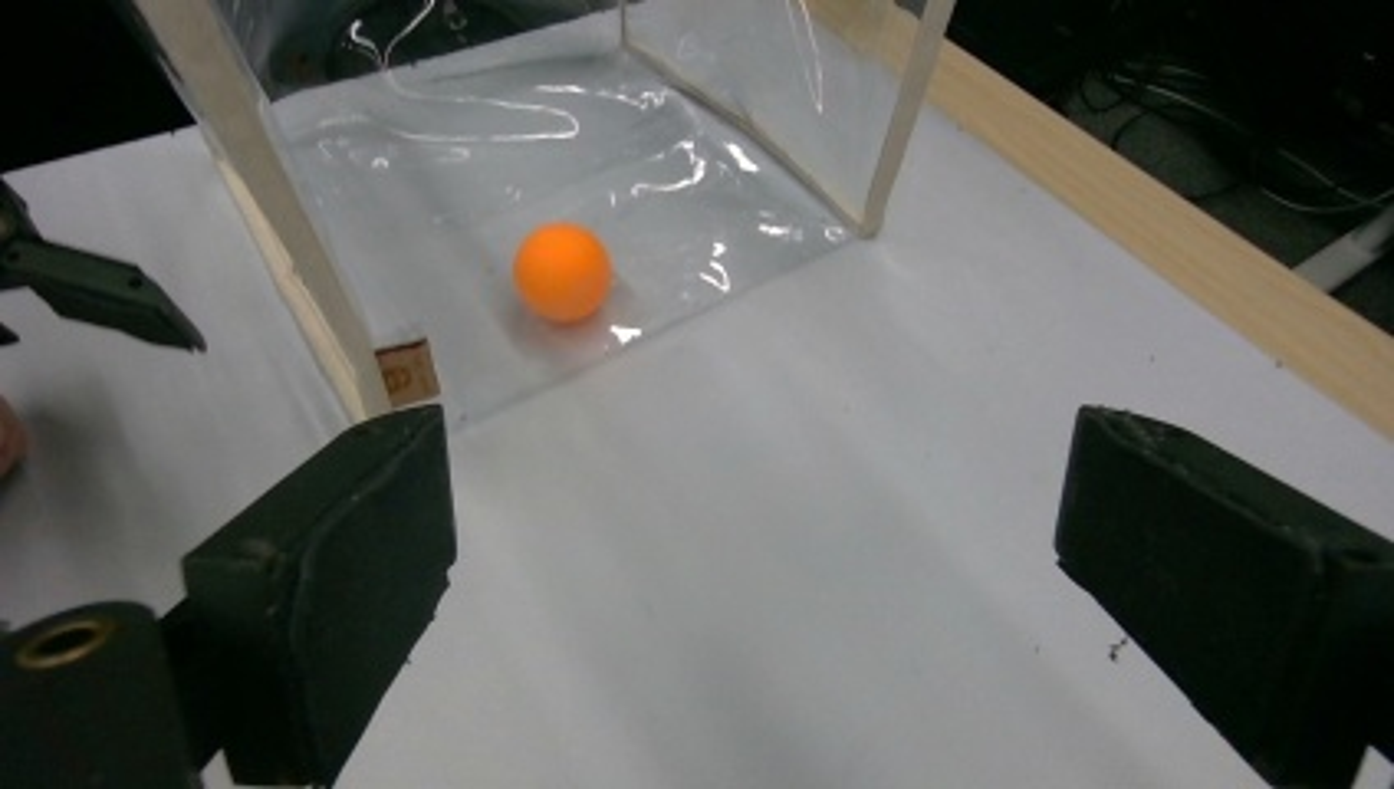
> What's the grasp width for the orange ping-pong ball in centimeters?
3.8
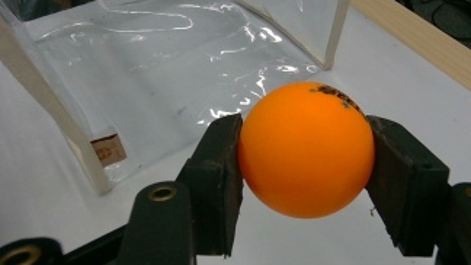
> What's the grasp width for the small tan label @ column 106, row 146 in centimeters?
1.7
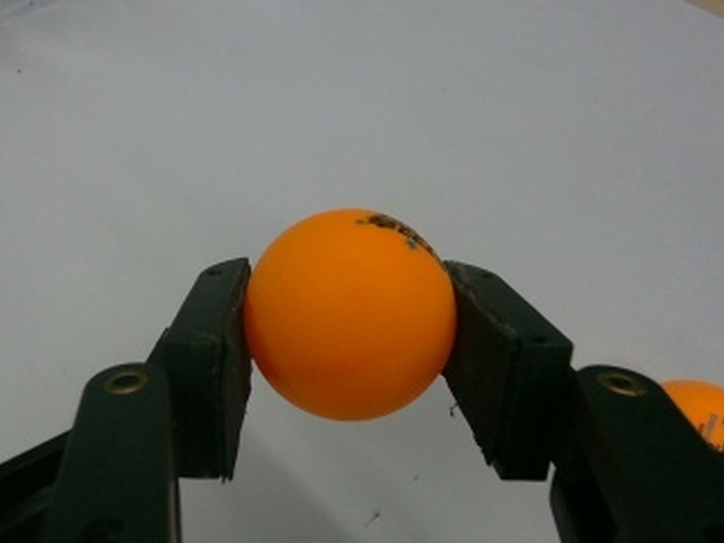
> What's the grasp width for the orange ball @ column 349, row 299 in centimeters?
3.2
